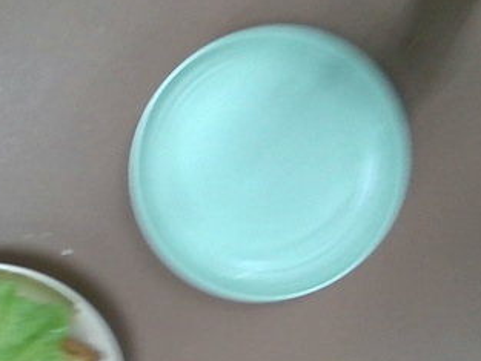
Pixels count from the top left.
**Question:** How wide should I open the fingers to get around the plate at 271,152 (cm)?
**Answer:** 20.4 centimetres.

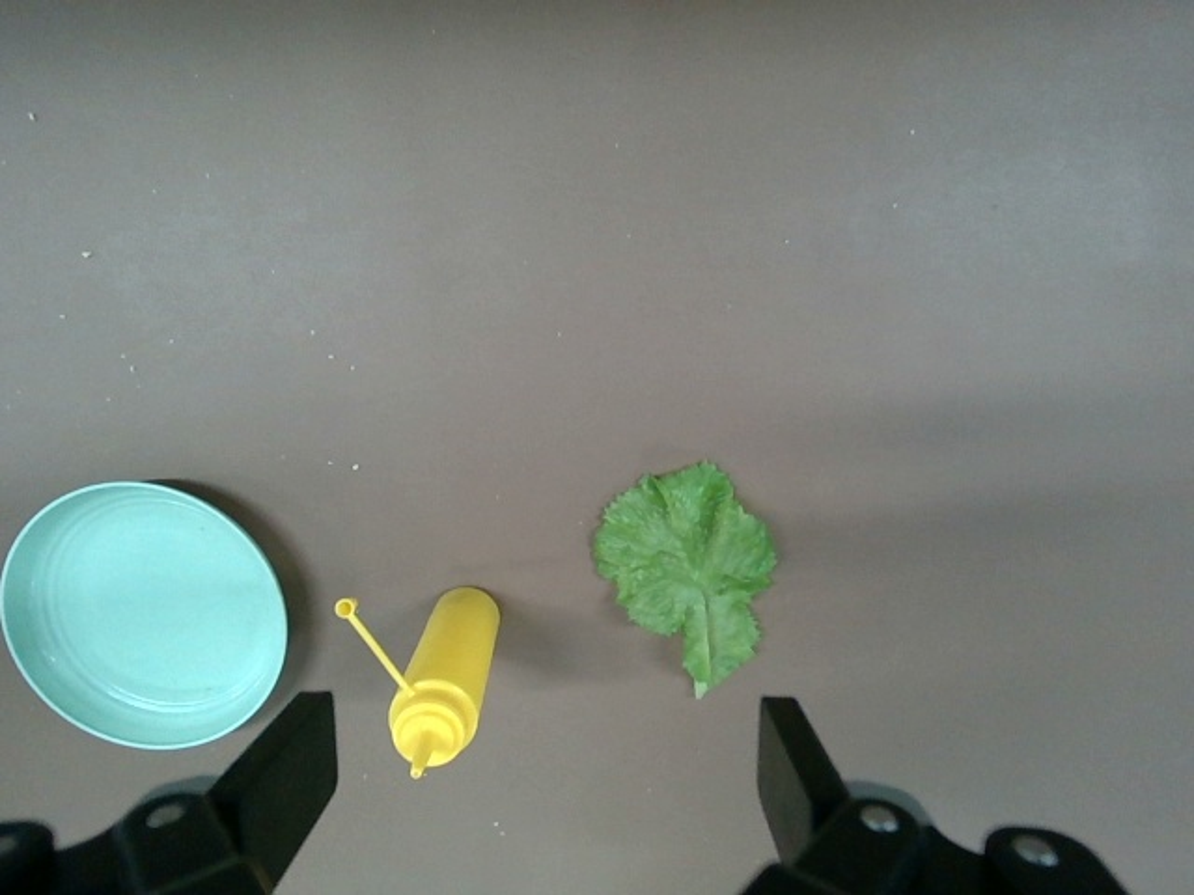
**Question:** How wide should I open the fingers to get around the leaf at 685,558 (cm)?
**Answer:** 11.4 centimetres.

